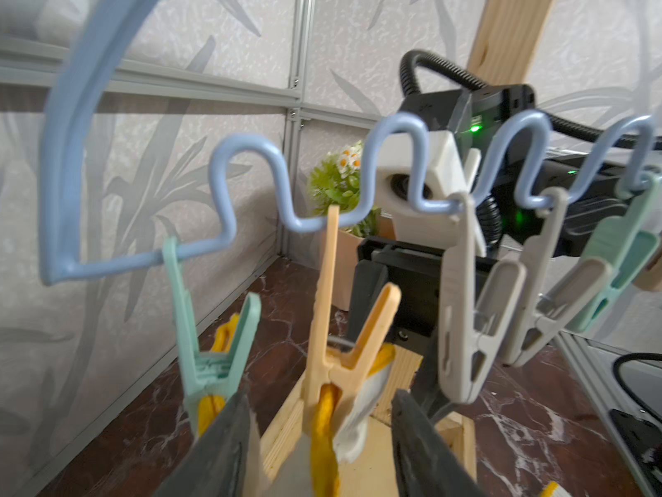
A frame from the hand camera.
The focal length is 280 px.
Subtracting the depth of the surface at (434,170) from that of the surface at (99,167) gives 8 inches.
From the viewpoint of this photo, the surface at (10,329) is 10 inches away.
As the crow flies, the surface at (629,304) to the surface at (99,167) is 40 inches.
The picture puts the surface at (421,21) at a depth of 22 inches.
